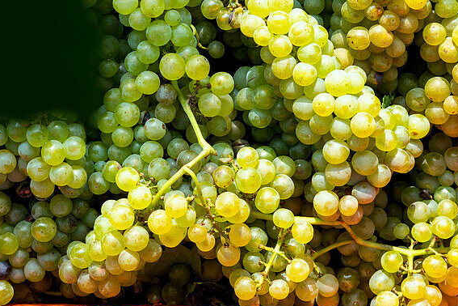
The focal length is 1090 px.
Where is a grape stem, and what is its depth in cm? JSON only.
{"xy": [358, 239], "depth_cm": 64.6}
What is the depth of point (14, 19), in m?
0.309
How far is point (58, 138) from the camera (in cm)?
63.3
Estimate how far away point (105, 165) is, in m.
0.650
